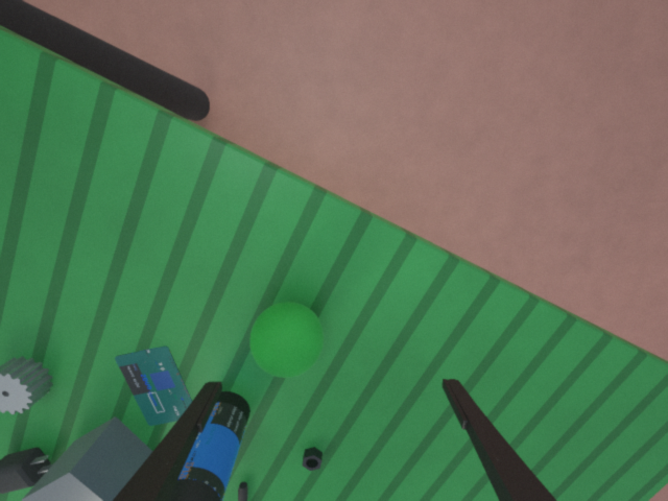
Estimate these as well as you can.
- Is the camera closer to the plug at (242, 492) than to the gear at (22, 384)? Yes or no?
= No
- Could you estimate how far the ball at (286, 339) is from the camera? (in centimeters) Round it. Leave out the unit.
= 23
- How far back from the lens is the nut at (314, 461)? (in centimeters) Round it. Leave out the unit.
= 33
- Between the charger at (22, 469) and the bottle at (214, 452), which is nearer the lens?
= bottle
